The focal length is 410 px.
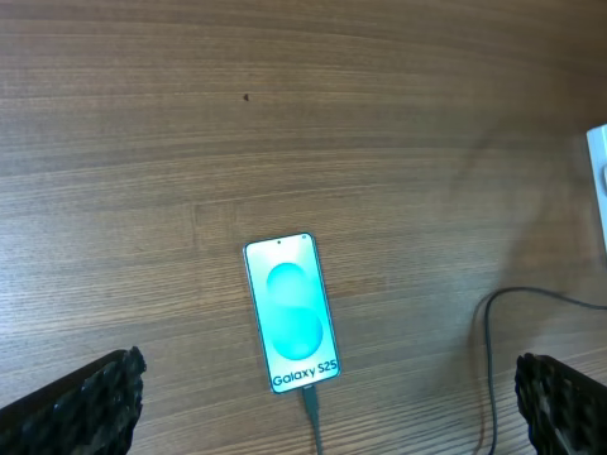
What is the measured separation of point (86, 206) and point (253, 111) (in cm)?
17.8

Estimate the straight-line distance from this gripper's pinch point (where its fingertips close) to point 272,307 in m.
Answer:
0.31

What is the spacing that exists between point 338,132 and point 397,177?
0.275 feet

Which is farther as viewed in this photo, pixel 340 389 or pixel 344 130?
pixel 344 130

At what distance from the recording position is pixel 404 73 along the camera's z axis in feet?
1.57

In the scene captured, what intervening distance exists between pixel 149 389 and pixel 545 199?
0.50 m

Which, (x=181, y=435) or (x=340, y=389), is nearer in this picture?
(x=181, y=435)

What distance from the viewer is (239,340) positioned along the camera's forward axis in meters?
0.39

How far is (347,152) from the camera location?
445 mm

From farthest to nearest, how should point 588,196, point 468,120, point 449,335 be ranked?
point 588,196 > point 468,120 > point 449,335

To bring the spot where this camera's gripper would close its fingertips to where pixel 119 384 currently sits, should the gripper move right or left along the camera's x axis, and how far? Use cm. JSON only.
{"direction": "left", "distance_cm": 4.6}

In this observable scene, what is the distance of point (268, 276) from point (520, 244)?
31.6cm

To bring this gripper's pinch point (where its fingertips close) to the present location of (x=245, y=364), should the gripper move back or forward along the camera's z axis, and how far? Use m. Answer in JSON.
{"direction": "forward", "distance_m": 0.293}

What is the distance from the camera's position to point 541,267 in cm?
49.1

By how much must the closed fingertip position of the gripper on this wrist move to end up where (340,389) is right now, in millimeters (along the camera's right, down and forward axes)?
(31, 128, 312)

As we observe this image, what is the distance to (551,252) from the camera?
0.50 meters

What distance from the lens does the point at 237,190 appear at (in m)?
0.41

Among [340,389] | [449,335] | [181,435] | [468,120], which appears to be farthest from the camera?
[468,120]

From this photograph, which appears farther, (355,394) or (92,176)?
(355,394)

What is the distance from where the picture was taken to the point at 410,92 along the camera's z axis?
0.48 metres

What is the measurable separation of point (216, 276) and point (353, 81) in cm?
25.9

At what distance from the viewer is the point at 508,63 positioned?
0.52 meters

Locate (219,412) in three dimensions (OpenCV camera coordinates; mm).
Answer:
(-75, 168, 377)

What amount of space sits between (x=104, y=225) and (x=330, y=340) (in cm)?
23.3

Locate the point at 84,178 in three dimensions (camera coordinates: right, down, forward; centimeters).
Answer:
(-19.2, -4.3, 37.7)

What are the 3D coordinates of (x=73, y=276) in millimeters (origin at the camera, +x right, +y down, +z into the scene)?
(-194, 41, 364)

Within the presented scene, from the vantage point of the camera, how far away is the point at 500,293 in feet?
1.54
